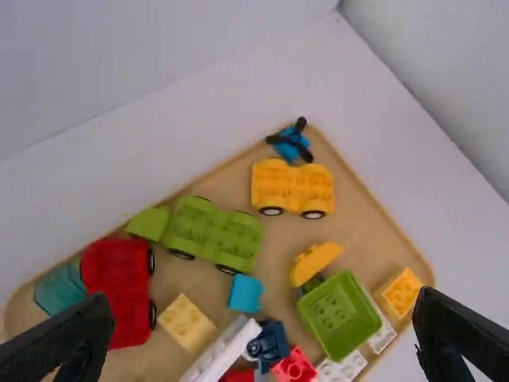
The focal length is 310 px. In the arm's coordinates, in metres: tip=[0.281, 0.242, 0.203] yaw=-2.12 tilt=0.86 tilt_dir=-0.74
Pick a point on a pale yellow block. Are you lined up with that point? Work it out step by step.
Pale yellow block: pixel (187, 321)
Spot straight below the gripper: (213, 316)
Offset right in the image ≈ -0.025 m
Offset up in the image ≈ -0.005 m
Image right, in the arm's axes = (cos(yaw), sin(yaw)) = (cos(-2.12), sin(-2.12)) = (-0.522, -0.853)
Image up, in the arm's axes = (-sin(yaw), cos(yaw)) = (0.853, -0.522)
Move = offset right * image right + offset up * image up = -0.025 * (-0.522, -0.853) + (-0.005) * (0.853, -0.522) = (0.009, 0.024) m
Target = tip + move = (0.281, 0.242) + (0.009, 0.024) = (0.290, 0.266) m
Length of the move = sqrt(0.009^2 + 0.024^2) = 0.026 m
Lined up (within 0.02 m)? 0.026 >= 0.02, so no
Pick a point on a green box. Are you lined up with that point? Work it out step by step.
Green box: pixel (339, 316)
Spot straight below the gripper: (213, 316)
Offset right in the image ≈ 0.125 m
Offset up in the image ≈ -0.001 m
Image right, in the arm's axes = (cos(yaw), sin(yaw)) = (cos(-2.12), sin(-2.12)) = (-0.522, -0.853)
Image up, in the arm's axes = (-sin(yaw), cos(yaw)) = (0.853, -0.522)
Move = offset right * image right + offset up * image up = 0.125 * (-0.522, -0.853) + (-0.001) * (0.853, -0.522) = (-0.066, -0.106) m
Target = tip + move = (0.281, 0.242) + (-0.066, -0.106) = (0.215, 0.136) m
Length of the move = sqrt((-0.066)^2 + (-0.106)^2) = 0.125 m
Lined up (within 0.02 m)? 0.125 >= 0.02, so no
